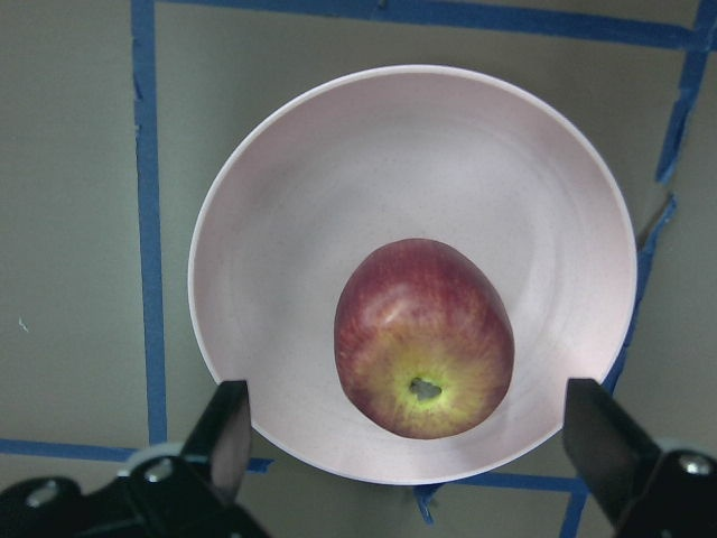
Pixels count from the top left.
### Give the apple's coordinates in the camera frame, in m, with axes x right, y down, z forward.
(0.020, 0.030, 0.183)

